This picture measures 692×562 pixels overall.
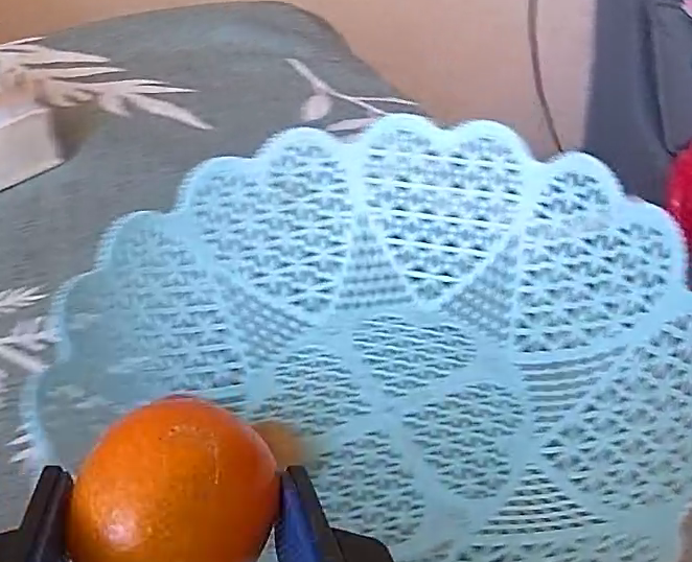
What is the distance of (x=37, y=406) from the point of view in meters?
0.171

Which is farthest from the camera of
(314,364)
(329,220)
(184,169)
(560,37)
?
(560,37)

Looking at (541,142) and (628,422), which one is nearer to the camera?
(628,422)

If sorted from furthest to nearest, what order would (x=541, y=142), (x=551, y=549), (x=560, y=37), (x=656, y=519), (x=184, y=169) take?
(x=541, y=142)
(x=560, y=37)
(x=184, y=169)
(x=551, y=549)
(x=656, y=519)

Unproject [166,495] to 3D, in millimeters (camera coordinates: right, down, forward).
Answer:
(-28, 35, 98)

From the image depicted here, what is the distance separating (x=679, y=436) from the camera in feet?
0.544

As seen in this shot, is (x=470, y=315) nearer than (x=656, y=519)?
No

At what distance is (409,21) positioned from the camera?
4.141 ft

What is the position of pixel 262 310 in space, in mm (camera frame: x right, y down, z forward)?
(-33, 12, 258)

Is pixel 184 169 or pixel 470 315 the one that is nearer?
pixel 470 315

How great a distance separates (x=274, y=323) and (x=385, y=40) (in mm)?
1138

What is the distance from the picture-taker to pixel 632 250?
0.701 ft

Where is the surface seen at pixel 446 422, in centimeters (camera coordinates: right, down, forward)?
(3.6, 4.8, 22.0)

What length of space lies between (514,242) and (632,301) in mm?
57

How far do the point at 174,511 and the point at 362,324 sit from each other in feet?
0.539

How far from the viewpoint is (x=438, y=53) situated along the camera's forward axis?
1327mm

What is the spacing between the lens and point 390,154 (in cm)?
26.7

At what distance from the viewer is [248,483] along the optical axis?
0.355 ft

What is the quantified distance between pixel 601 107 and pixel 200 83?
50.98 inches

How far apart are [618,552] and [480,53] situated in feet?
4.461

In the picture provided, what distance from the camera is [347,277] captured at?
269 millimetres

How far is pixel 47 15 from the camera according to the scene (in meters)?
0.998

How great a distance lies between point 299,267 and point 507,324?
8.8 cm
